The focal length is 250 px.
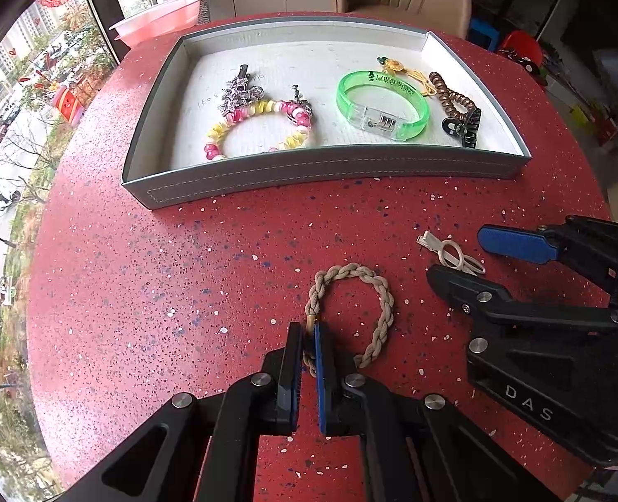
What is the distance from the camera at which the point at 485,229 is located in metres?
0.139

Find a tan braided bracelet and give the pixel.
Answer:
(379, 308)

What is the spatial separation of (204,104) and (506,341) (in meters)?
0.245

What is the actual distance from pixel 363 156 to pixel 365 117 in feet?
0.167

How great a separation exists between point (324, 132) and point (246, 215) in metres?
0.081

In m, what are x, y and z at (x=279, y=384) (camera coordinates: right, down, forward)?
(-0.010, 0.044, 0.075)

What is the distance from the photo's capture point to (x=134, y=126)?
175 millimetres

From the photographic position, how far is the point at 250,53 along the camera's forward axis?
0.205 metres

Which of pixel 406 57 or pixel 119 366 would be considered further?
pixel 406 57

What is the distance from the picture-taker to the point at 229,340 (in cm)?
12.6

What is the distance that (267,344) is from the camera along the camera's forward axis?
0.126 metres

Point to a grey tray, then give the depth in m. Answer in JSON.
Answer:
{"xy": [327, 172], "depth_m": 0.146}

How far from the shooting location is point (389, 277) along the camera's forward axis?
0.140m

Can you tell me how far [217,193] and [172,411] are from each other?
124 mm

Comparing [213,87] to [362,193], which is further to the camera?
[213,87]

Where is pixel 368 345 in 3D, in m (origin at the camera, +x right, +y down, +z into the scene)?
(0.032, 0.050, 0.128)

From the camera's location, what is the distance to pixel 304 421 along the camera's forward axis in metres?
0.113

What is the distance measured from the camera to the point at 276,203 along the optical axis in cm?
15.2
